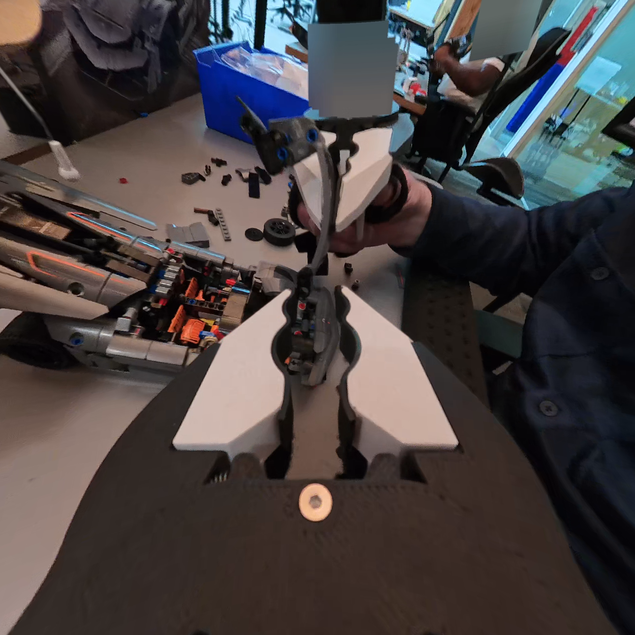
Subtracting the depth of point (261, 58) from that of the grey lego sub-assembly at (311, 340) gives -7.6 inches.
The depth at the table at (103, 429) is 7.6 inches.
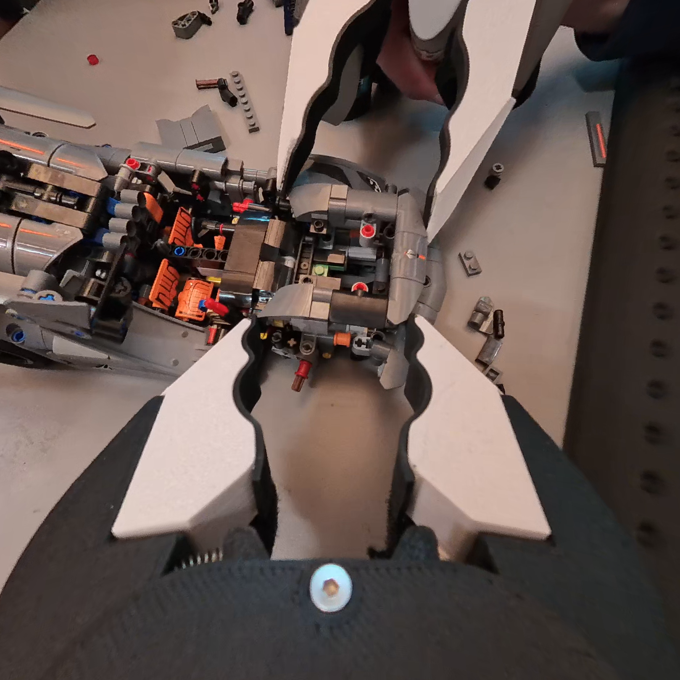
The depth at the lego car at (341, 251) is 6.8 inches.
